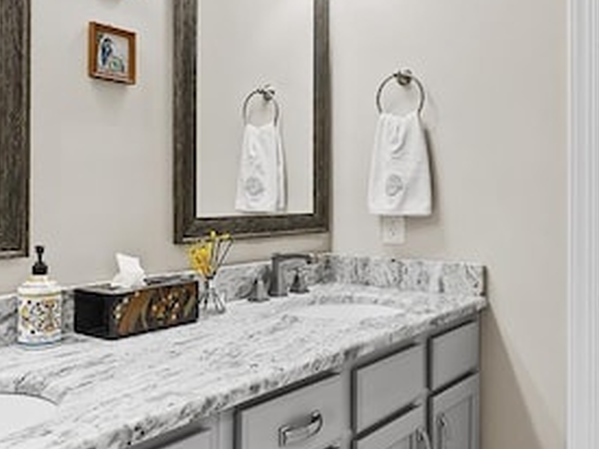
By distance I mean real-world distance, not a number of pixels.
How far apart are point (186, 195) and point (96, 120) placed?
0.35 m

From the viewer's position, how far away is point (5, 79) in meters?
1.46

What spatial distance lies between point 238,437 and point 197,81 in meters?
1.08

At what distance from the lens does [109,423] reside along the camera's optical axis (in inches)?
38.3

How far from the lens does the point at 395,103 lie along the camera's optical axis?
93.1 inches

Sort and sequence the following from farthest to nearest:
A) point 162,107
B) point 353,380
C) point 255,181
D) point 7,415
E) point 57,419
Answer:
point 255,181
point 162,107
point 353,380
point 7,415
point 57,419

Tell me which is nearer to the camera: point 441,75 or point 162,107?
point 162,107

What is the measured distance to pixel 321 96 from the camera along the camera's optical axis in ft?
8.06

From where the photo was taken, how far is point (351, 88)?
96.8 inches

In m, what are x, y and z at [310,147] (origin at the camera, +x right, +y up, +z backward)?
(0.03, 0.26, -2.41)

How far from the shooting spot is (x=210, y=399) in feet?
3.67

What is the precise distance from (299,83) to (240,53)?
30cm

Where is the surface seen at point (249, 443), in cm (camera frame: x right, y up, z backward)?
(-9, -39, -124)

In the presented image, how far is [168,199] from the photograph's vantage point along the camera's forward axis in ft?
6.18

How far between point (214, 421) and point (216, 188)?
97cm

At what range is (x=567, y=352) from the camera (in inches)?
80.1

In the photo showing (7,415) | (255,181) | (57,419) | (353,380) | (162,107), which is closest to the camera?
(57,419)

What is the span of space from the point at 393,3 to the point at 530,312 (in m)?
1.08

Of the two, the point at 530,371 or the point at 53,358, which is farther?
the point at 530,371

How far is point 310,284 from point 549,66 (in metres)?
1.00

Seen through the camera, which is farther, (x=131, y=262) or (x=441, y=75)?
(x=441, y=75)

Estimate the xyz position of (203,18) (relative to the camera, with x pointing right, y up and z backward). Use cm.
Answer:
(-27, 58, -199)

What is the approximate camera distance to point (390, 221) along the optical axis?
2357 millimetres
